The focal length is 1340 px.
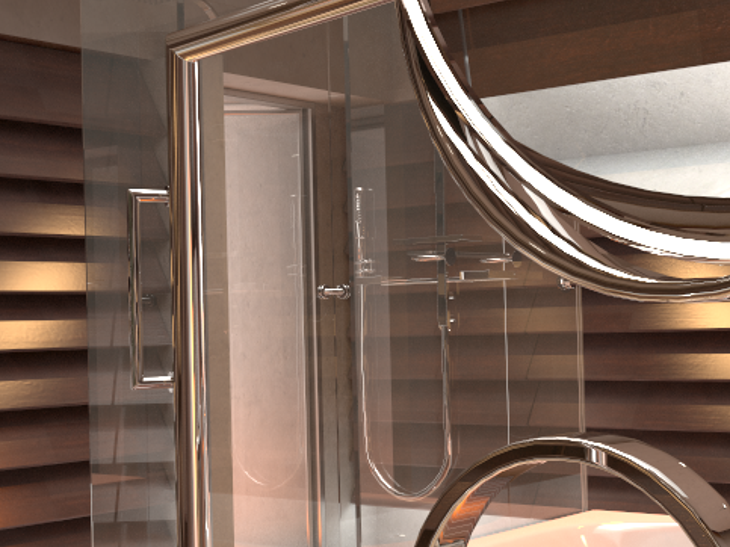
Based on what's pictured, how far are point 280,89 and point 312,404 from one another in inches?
36.7

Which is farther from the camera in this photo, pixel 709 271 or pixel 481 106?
pixel 709 271

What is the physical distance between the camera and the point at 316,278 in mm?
4056

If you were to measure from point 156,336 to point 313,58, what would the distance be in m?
1.51

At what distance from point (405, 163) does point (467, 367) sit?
0.51m

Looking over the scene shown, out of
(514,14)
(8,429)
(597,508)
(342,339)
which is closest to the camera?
(514,14)

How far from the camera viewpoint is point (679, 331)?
16.8 ft

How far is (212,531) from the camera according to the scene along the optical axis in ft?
12.2

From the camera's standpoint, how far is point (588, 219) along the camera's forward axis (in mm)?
331

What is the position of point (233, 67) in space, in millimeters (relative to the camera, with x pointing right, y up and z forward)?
(-367, 582, 3841)

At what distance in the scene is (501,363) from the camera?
3.24 m

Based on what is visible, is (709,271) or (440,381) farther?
(709,271)

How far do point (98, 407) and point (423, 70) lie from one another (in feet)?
10.1

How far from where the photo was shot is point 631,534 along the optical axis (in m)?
3.25

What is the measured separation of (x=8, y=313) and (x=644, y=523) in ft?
7.53

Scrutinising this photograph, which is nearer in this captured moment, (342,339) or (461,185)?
(461,185)

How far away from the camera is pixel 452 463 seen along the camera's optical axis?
121 inches

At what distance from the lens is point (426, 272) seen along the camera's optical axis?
9.99ft

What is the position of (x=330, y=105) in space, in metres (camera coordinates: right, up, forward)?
(-0.10, 0.51, 4.12)

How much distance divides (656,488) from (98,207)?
9.59ft

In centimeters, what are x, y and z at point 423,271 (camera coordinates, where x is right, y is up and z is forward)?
(13, 0, 303)

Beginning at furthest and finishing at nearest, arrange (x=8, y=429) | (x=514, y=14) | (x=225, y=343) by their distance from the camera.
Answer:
(x=8, y=429)
(x=225, y=343)
(x=514, y=14)

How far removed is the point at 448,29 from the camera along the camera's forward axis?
13.3 inches
